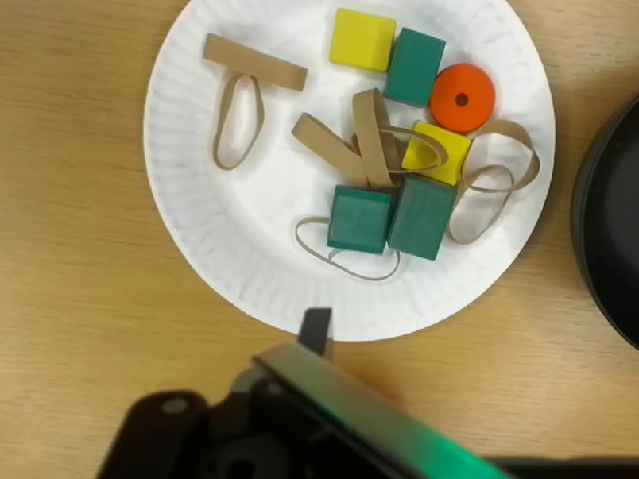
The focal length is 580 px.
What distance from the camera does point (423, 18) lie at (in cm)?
31.9

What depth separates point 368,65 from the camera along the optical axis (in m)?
0.318

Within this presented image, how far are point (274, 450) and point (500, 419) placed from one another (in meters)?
0.295

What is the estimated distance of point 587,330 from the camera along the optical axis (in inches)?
13.85

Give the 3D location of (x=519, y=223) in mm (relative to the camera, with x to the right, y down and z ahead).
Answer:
(117, -9, 333)

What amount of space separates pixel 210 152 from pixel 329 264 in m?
0.095

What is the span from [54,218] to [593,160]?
11.93 inches

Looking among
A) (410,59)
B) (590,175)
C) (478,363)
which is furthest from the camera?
(478,363)

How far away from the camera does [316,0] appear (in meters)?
0.322

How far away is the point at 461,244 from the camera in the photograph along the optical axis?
13.42 inches

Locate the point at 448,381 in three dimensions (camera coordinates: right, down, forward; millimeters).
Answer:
(83, 91, 365)

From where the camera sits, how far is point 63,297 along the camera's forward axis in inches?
14.74

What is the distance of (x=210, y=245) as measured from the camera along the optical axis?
34.6cm

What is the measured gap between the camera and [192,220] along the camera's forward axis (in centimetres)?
34.3

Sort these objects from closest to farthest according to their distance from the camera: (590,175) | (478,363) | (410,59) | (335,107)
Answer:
(590,175)
(410,59)
(335,107)
(478,363)

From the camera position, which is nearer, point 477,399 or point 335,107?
point 335,107

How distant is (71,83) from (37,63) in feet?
0.068

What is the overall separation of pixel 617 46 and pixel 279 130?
199 millimetres

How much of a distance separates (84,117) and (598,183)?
0.985 ft

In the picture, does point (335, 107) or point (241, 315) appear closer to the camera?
point (335, 107)

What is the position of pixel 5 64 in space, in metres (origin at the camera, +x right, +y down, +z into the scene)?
(-0.174, -0.098, 0.348)

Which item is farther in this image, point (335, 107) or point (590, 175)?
point (335, 107)

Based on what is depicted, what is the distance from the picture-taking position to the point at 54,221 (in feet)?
1.198
